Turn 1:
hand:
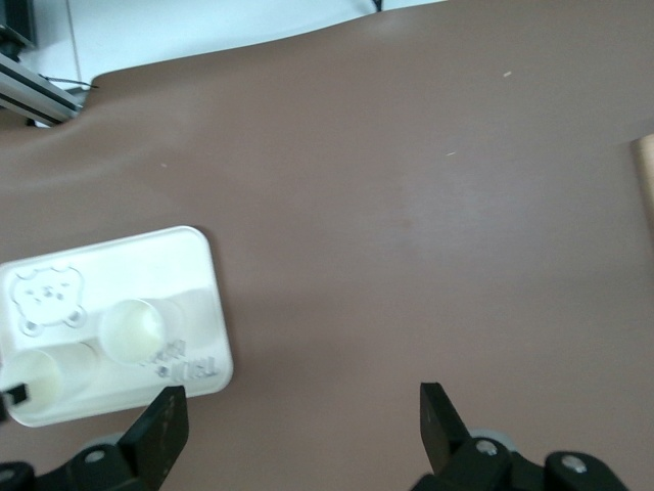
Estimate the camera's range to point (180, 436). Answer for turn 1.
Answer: 143 mm
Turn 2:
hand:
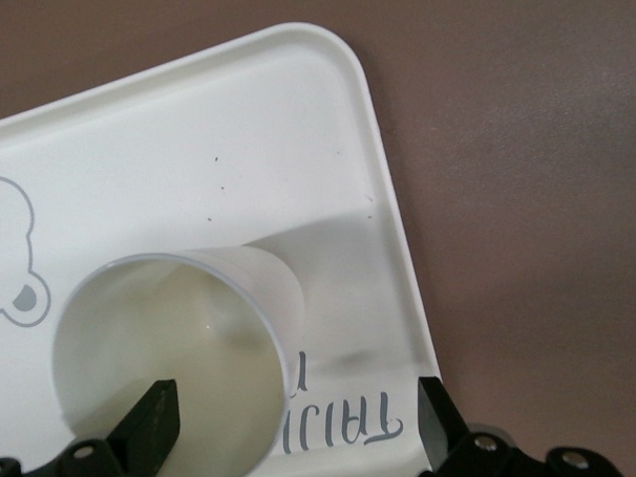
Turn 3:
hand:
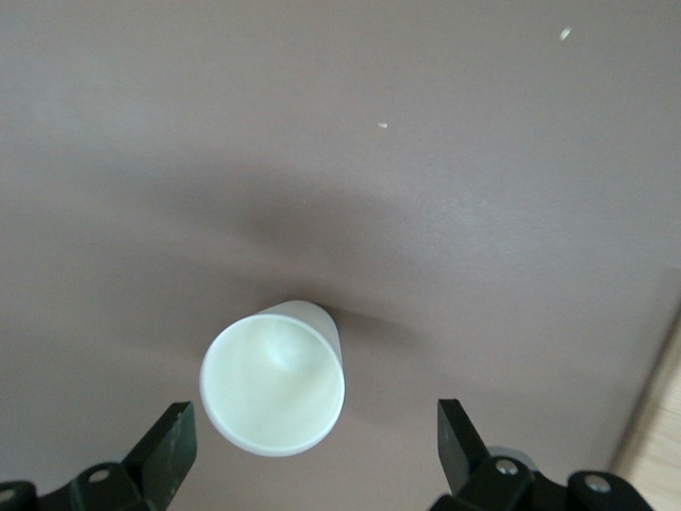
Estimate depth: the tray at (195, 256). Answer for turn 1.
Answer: 525 mm
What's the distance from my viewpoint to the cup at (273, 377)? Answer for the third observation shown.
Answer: 273 mm
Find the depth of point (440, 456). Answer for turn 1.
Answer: 120 mm
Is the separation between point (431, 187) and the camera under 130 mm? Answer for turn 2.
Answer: no
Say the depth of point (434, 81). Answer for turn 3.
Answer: 268 mm
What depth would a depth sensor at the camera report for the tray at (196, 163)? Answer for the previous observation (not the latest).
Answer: 201 mm
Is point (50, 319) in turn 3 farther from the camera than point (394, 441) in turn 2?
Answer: yes
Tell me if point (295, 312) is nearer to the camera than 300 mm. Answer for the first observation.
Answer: no
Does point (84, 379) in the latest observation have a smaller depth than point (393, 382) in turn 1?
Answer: yes
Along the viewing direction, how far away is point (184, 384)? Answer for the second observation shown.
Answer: 175 mm
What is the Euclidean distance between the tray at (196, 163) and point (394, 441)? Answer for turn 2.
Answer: 169 mm
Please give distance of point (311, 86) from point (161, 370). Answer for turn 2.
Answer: 143 mm
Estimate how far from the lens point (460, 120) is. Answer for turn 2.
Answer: 184 mm
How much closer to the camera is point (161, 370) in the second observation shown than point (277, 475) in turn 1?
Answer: 340 mm
